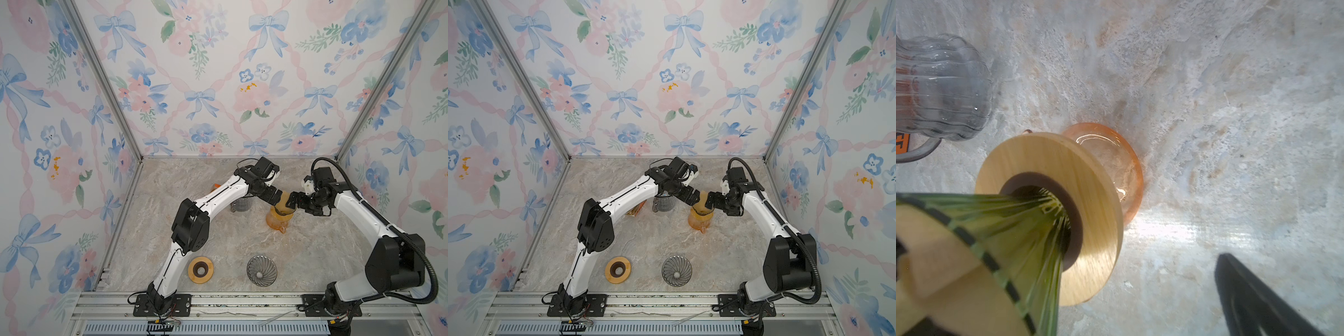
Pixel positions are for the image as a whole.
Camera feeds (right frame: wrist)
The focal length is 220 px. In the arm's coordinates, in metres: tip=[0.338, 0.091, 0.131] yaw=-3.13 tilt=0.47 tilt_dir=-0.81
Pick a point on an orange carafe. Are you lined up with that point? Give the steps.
Orange carafe: pixel (1116, 161)
Spot straight below the gripper: (1126, 237)
Error right in the image ~ -0.037 m
Error up in the image ~ 0.014 m
Image right, in the arm's axes = (cos(yaw), sin(yaw)) = (cos(-3.13), sin(-3.13)) = (-1.000, -0.012)
Image up, in the arm's axes = (-sin(yaw), cos(yaw)) = (0.012, -1.000)
Move = error right * image right + error up * image up = -0.037 * (-1.000, -0.012) + 0.014 * (0.012, -1.000) = (0.037, -0.014) m
New position = tip + move = (0.338, 0.091) + (0.037, -0.014) = (0.375, 0.077) m
Distance to move = sqrt(0.037**2 + (-0.014)**2) = 0.040 m
Lined up (within 0.02 m)? 0.040 >= 0.02, so no
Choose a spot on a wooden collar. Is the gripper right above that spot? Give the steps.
Wooden collar: pixel (1034, 161)
Spot straight below the gripper: (1126, 237)
Error right in the image ~ -0.053 m
Error up in the image ~ 0.036 m
Image right, in the arm's axes = (cos(yaw), sin(yaw)) = (cos(-3.13), sin(-3.13)) = (-1.000, -0.012)
Image up, in the arm's axes = (-sin(yaw), cos(yaw)) = (0.012, -1.000)
Move = error right * image right + error up * image up = -0.053 * (-1.000, -0.012) + 0.036 * (0.012, -1.000) = (0.053, -0.035) m
New position = tip + move = (0.338, 0.091) + (0.053, -0.035) = (0.391, 0.056) m
Distance to move = sqrt(0.053**2 + (-0.035)**2) = 0.064 m
Lined up (within 0.02 m)? 0.064 >= 0.02, so no
